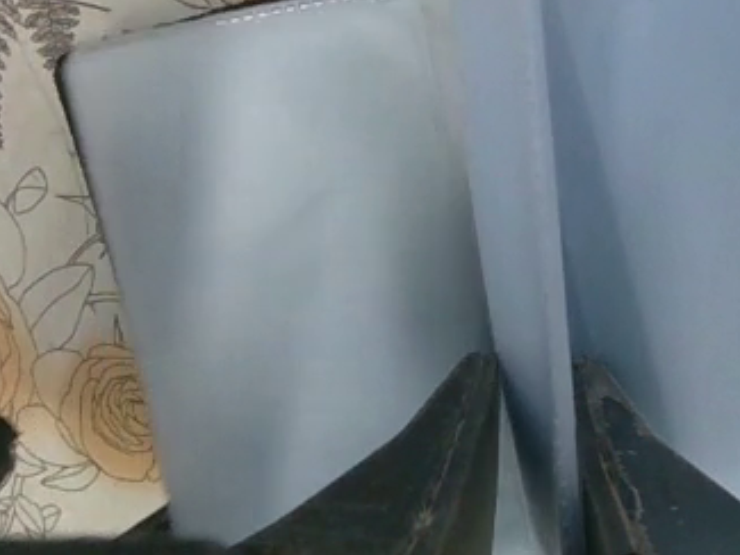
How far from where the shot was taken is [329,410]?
162 mm

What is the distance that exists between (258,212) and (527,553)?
0.069 m

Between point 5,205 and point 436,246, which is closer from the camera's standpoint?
point 436,246

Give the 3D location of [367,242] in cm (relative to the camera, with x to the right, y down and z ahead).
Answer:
(0.0, -0.5, 15.5)

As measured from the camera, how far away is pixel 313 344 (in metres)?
0.161

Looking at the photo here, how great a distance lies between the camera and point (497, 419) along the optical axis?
0.139 metres

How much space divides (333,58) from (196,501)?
7.8 centimetres

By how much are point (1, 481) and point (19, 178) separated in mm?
55

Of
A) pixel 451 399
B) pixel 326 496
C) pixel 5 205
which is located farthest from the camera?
pixel 5 205

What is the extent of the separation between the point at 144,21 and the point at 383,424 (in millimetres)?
80

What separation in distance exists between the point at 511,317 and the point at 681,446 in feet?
0.102

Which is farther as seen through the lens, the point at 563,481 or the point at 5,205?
the point at 5,205

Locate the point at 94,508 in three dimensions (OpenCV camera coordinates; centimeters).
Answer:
(-5.1, 4.4, 19.8)

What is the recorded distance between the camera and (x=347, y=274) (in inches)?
6.18

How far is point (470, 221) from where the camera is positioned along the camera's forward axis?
149 mm

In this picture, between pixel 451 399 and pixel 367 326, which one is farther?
pixel 367 326

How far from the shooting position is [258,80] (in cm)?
15.7

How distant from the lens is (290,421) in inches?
6.51

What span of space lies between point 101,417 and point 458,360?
0.076 m

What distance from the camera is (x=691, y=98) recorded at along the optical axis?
13.1 centimetres

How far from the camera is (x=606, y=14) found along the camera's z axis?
0.136 meters

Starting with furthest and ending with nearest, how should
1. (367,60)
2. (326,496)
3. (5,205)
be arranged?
(5,205) > (367,60) > (326,496)

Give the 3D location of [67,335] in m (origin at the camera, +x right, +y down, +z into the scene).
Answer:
(-0.055, 0.011, 0.194)
